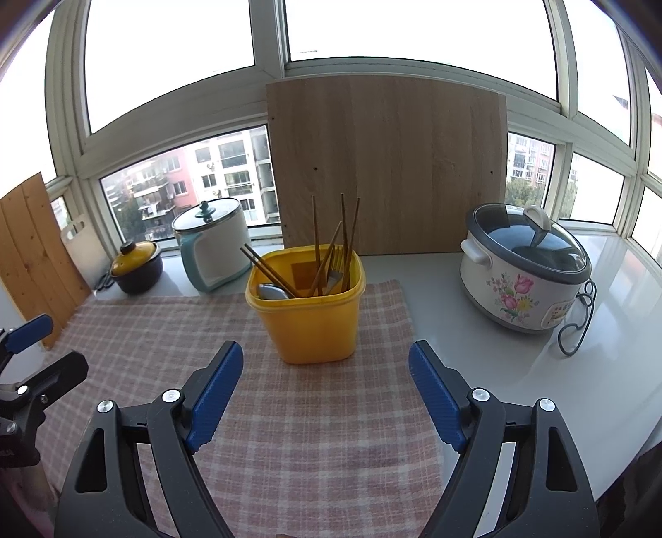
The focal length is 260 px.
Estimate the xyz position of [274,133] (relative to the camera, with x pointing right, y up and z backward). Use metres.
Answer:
(-0.107, 0.296, -0.465)

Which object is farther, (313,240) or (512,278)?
(313,240)

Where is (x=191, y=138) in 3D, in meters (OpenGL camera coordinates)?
(-0.339, 0.344, -0.508)

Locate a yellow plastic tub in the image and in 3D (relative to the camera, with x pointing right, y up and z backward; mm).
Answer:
(313, 319), at (-16, -51, -294)

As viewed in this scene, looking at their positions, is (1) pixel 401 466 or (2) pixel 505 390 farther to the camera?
(2) pixel 505 390

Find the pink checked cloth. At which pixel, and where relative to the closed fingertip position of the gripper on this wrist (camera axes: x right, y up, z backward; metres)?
[323, 435], offset (-0.005, -0.165, -0.147)

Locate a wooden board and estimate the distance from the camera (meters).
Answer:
(389, 166), 0.490 meters

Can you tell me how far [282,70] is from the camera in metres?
0.421

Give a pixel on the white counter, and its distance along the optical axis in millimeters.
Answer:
(435, 290), 476 millimeters

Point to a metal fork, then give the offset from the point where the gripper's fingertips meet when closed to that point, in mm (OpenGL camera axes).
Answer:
(335, 269), offset (12, 45, -238)

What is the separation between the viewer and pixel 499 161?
1.500 feet

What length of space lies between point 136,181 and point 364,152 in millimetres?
692

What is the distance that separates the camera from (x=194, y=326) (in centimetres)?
44.2

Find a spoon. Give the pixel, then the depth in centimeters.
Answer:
(273, 292), 33.5 centimeters

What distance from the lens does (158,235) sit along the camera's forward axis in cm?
72.3

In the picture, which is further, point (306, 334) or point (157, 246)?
point (157, 246)

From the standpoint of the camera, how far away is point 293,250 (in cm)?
36.4

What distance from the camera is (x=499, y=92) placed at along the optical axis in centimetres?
37.4

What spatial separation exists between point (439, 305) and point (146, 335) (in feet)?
1.947

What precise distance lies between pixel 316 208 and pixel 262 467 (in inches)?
19.32

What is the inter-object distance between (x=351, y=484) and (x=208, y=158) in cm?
75.5

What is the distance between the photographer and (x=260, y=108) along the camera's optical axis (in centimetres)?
45.8

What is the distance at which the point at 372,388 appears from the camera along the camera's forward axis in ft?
1.068
